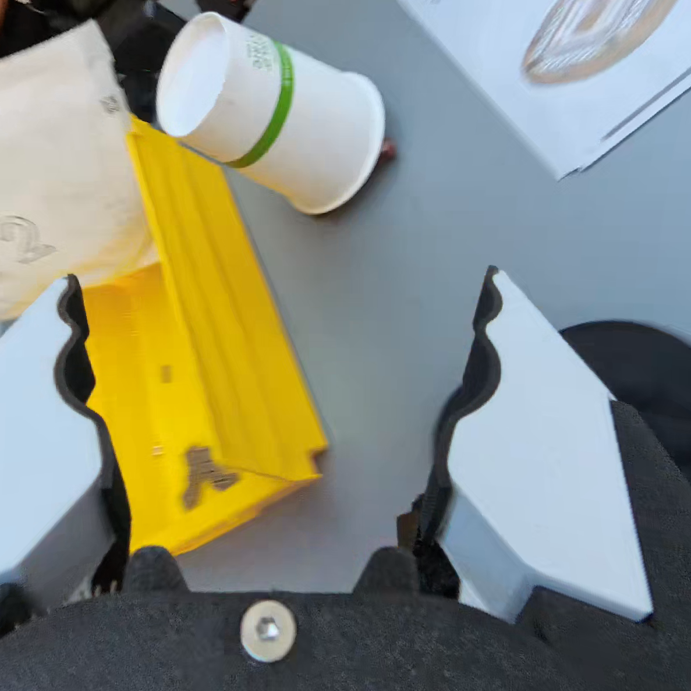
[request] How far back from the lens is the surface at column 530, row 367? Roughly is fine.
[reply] roughly 0.10m
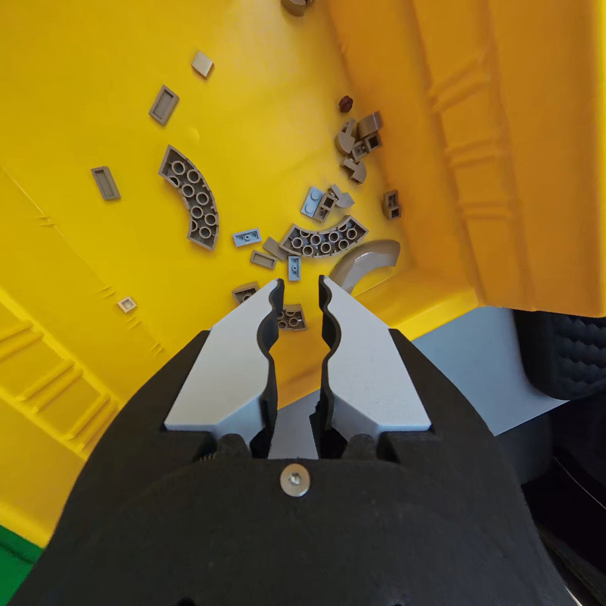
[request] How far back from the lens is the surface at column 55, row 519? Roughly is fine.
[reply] roughly 0.09m
